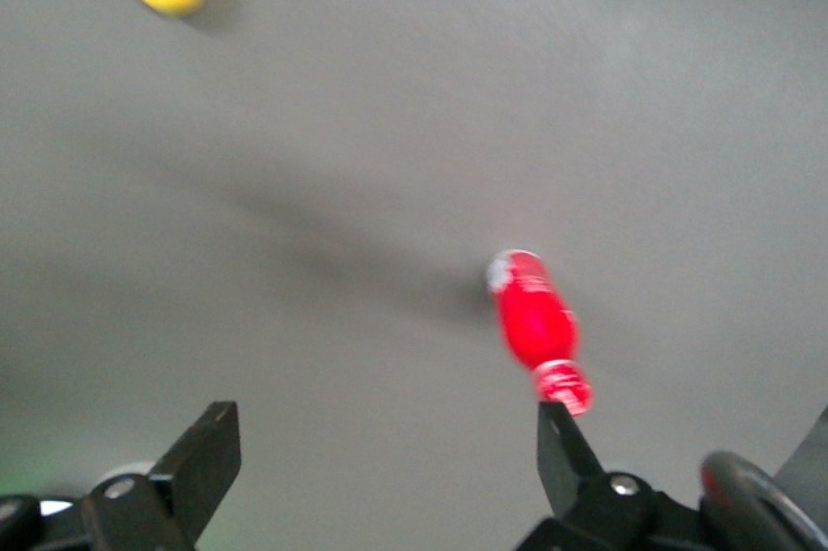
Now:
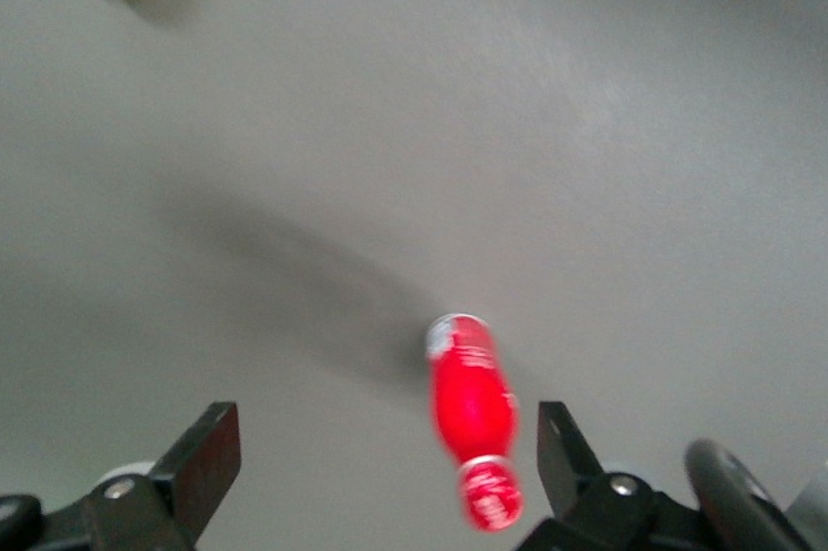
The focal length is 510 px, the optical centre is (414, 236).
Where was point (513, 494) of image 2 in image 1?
[583, 387]
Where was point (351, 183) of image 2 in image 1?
[400, 148]
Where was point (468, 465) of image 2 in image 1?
[540, 368]
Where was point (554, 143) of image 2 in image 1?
[580, 81]
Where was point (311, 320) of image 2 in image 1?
[383, 274]
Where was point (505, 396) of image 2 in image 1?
[565, 312]
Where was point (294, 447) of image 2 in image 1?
[383, 385]
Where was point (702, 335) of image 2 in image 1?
[740, 239]
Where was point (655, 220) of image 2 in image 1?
[685, 139]
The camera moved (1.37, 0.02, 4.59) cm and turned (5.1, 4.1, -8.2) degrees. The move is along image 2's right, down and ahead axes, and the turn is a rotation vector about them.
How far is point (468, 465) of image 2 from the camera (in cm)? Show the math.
In image 1: (540, 368)
Lens distortion: small
Without the rotation = (540, 368) rotated by (-5.1, -4.1, 8.2) degrees = (481, 430)
Parallax in y = 430 - 465 = -35 px
Pixels from centre = 430 - 236 = 194 px
Depth = (focal length * move down - pixels from centre * move ahead) / parallax = (510 * 0.02 - 194 * 4.59) / (-35) = (10.2 - 890.46) / (-35) = -880.26 / (-35) = 25.2 cm
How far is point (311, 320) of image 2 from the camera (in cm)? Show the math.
In image 1: (383, 274)
Lens distortion: small
Without the rotation = (383, 274) rotated by (-5.1, -4.1, 8.2) degrees = (337, 313)
Parallax in x = 337 - 311 = 26 px
Pixels from centre = 337 - 414 = -77 px
Depth = (focal length * move right - pixels from centre * move ahead) / parallax = (510 * 1.37 - (-77) * 4.59) / 26 = (698.7 - (-353.43)) / 26 = 1052.13 / 26 = 40.5 cm
